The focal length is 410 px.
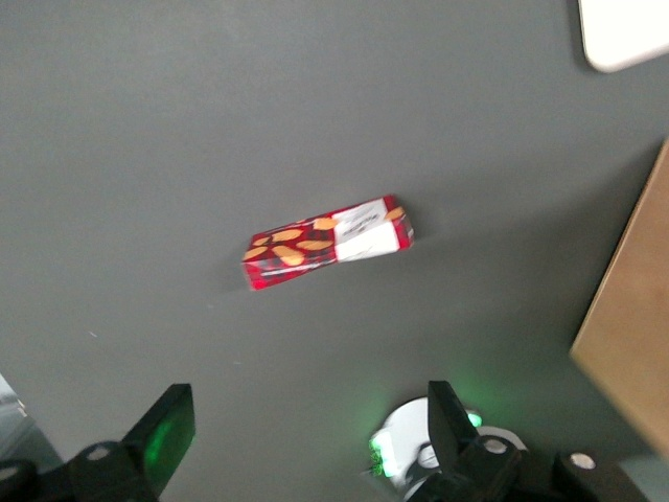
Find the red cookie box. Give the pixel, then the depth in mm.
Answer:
[326, 242], 518 mm

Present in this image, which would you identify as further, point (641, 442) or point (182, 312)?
point (641, 442)

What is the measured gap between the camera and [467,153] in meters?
0.56

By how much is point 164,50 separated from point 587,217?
62.4 cm

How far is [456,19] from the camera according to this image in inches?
19.45

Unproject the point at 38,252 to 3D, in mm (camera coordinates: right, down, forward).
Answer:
(-449, -6, 603)

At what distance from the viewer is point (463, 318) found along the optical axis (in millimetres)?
655

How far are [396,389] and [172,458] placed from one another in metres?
0.62

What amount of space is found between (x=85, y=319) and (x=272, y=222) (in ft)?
1.15

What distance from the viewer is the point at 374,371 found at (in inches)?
27.29

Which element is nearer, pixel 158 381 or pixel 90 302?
pixel 90 302

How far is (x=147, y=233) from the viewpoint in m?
0.59

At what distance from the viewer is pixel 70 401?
70.9 centimetres

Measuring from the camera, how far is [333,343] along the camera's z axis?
2.198ft

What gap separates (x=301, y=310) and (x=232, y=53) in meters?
0.37

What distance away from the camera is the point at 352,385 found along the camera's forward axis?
2.307 ft

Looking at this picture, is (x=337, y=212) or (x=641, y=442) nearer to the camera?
(x=337, y=212)

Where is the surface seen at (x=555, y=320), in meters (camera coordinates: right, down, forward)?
(0.356, 0.105, 0.659)
